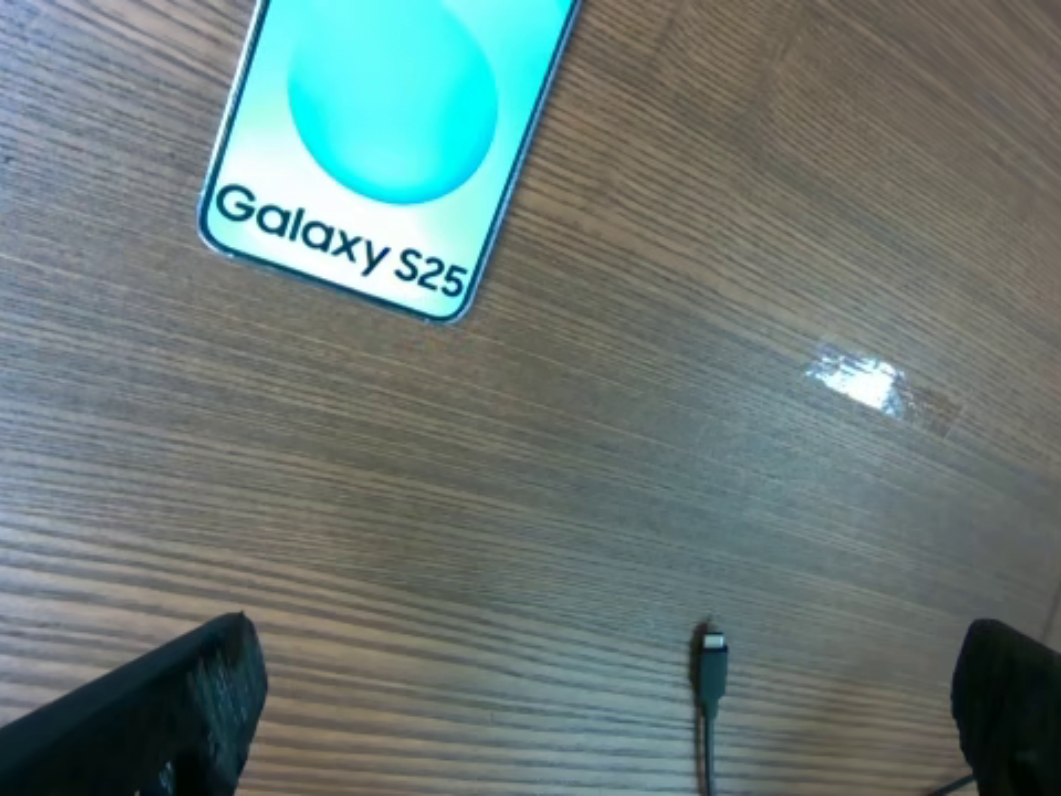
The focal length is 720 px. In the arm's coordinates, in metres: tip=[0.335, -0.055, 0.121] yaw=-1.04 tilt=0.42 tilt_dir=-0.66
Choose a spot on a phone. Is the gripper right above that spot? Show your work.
Phone: pixel (390, 89)
Spot straight below the gripper: (441, 385)
Gap right in the picture ≈ -0.009 m
Gap up in the picture ≈ 0.081 m
Picture right, in the arm's axes = (cos(yaw), sin(yaw)) = (cos(-1.04), sin(-1.04)) = (0.506, -0.862)
Picture up, in the arm's axes = (-sin(yaw), cos(yaw)) = (0.862, 0.506)
Move = gap right * picture right + gap up * picture up = -0.009 * (0.506, -0.862) + 0.081 * (0.862, 0.506) = (0.065, 0.049) m
Goal = tip + move = (0.335, -0.055) + (0.065, 0.049) = (0.400, -0.006) m
Distance to move = sqrt(0.065^2 + 0.049^2) = 0.081 m
Lined up (within 0.02 m)? 0.081 >= 0.02, so no
